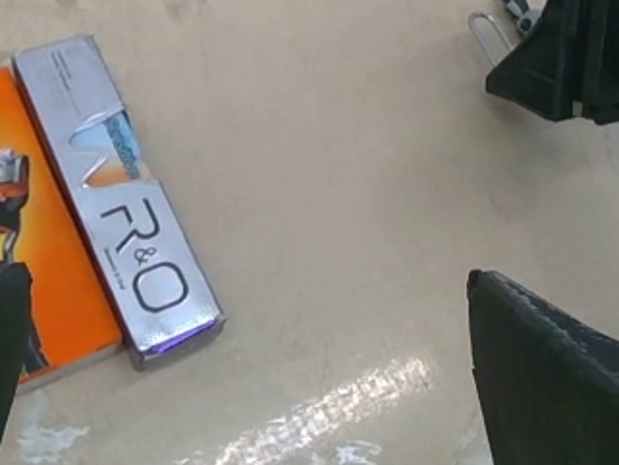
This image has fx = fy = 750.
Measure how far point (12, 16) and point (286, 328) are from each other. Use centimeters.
It's about 26.4 cm.
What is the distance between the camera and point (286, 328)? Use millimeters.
431 mm, roughly.
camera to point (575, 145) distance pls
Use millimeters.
Roughly 544 mm.
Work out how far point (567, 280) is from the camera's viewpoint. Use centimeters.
About 49.4 cm from the camera.
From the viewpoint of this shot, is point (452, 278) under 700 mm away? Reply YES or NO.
YES
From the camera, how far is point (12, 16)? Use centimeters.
I'd estimate 46.6 cm.
